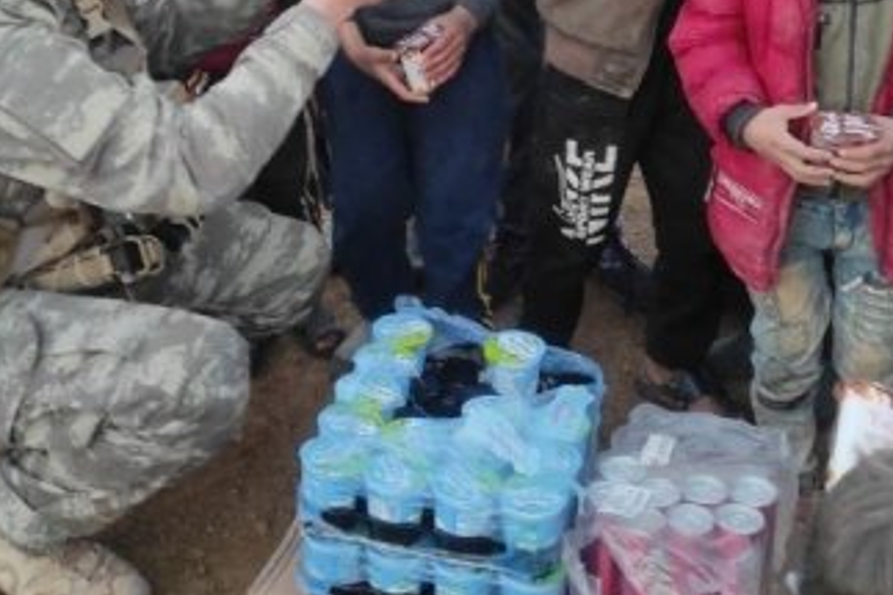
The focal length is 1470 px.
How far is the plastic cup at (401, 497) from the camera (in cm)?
277.5
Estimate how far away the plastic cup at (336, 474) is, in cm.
281.2
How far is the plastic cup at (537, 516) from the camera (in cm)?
271.9
